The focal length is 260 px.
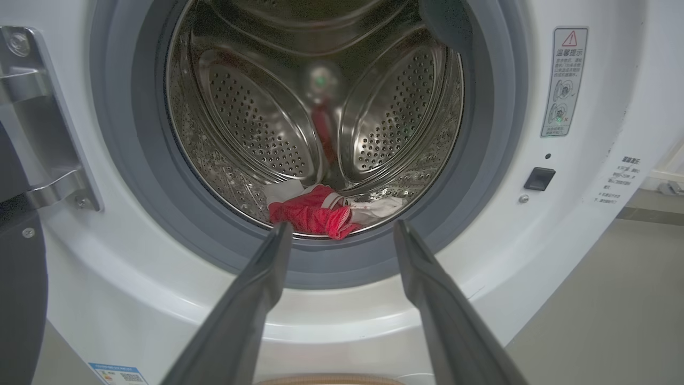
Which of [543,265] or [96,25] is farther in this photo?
[543,265]

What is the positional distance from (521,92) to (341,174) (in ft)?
1.477

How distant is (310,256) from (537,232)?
10.09 inches

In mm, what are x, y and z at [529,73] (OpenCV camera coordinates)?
(144, -104, 197)

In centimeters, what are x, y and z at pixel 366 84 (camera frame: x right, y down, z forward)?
(4.4, -23.5, 49.9)

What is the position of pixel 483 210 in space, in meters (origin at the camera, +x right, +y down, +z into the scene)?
(0.145, 0.004, 0.270)

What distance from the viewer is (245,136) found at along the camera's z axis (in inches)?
22.27

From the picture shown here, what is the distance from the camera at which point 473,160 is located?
9.68 inches

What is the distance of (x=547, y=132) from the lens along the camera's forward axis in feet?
0.734

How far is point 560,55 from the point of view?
0.621 ft

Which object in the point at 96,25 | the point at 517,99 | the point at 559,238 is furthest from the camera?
the point at 559,238

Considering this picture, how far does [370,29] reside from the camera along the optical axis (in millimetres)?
431

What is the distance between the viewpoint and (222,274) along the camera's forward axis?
0.960 feet

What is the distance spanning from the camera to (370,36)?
0.440 meters

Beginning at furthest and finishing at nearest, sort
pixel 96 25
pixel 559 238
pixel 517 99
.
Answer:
1. pixel 559 238
2. pixel 517 99
3. pixel 96 25

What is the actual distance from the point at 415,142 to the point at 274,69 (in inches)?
12.78

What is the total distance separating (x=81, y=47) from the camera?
6.52 inches

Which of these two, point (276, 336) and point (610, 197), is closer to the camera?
point (610, 197)

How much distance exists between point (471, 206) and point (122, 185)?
32.6 cm

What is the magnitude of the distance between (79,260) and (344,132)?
47.0 cm

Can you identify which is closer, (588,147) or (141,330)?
(588,147)

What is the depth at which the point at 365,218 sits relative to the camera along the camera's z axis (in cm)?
36.0

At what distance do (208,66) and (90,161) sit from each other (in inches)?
14.55
